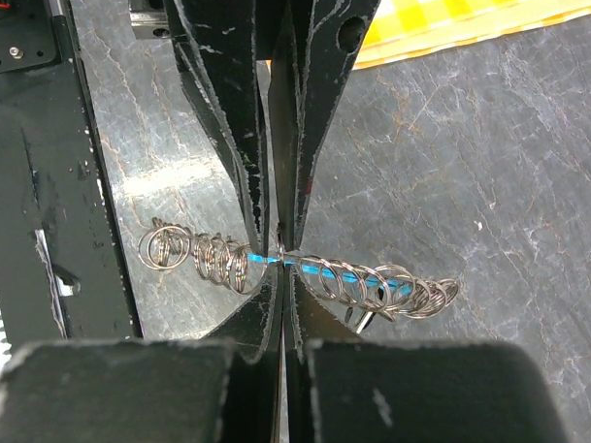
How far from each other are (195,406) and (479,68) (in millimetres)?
460

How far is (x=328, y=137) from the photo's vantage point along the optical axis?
38.5 centimetres

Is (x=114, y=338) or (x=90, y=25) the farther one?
(x=90, y=25)

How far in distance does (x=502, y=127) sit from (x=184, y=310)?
0.374m

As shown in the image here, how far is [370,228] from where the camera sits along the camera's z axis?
0.380m

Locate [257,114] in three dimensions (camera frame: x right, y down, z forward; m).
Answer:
(-0.011, -0.031, 0.110)

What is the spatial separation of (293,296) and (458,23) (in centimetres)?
40.8

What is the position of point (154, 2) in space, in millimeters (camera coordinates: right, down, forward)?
(-50, -78, 133)

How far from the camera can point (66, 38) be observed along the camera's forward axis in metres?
0.374

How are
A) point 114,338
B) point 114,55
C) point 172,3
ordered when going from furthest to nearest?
point 114,55 → point 114,338 → point 172,3

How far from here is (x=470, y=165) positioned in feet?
1.289

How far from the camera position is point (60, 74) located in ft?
1.208

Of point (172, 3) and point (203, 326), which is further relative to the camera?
point (203, 326)

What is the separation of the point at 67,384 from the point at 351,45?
3.96 inches

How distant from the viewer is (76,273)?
1.162ft

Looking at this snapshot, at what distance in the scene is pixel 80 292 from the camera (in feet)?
1.159

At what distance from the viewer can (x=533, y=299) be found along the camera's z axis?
0.386 meters

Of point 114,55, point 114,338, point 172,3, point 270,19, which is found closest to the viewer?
point 172,3

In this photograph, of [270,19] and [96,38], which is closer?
[270,19]

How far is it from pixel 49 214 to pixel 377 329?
13.18 inches

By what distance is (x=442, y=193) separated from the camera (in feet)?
1.273

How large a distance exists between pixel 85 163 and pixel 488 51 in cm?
43.1

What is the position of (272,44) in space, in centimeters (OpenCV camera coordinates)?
(-0.9, -6.6, 14.0)
